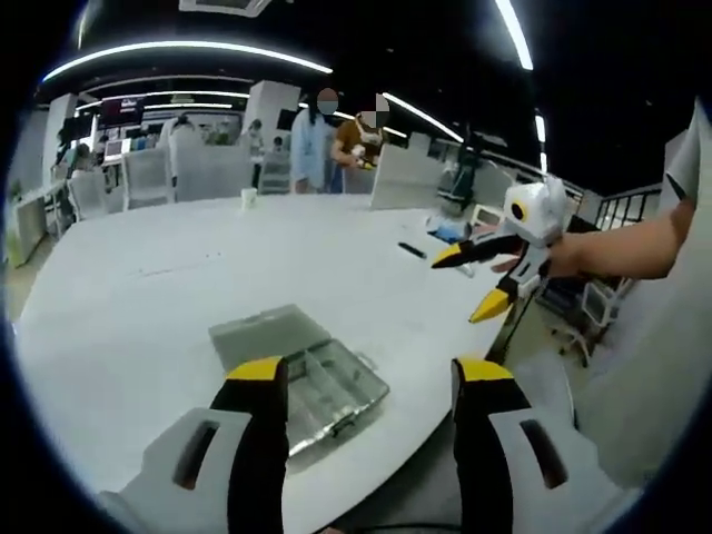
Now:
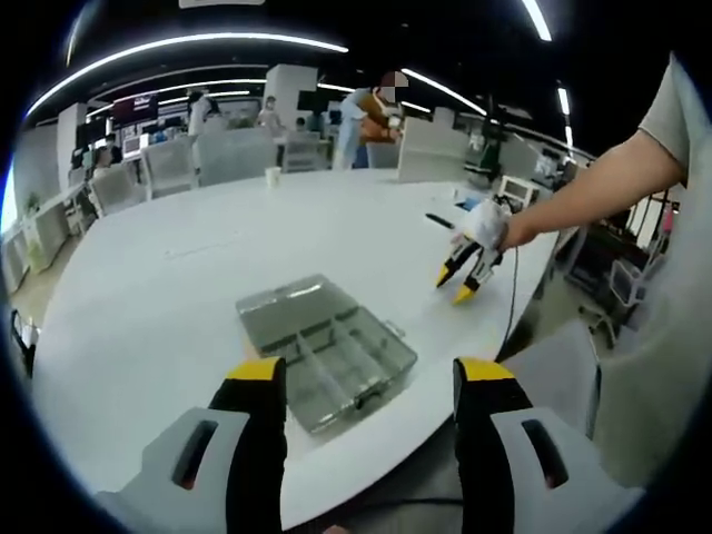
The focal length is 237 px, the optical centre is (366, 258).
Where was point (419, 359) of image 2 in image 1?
[391, 392]
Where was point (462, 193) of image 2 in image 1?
[434, 220]
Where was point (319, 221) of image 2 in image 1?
[292, 248]
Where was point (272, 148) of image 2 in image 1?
[249, 167]
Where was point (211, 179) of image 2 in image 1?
[188, 195]
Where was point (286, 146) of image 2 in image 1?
[263, 165]
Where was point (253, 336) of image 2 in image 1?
[225, 362]
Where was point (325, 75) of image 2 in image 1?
[307, 95]
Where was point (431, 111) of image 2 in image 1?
[407, 136]
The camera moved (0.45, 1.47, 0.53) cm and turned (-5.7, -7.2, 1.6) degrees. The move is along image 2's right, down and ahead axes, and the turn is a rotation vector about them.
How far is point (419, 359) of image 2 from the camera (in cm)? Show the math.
Same point in image 1: (391, 392)
Lens distortion: too large to triangulate
Estimated depth: about 32.1 cm
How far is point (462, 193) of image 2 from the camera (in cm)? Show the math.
Same point in image 1: (434, 220)
Lens distortion: too large to triangulate
Estimated depth: about 129.5 cm
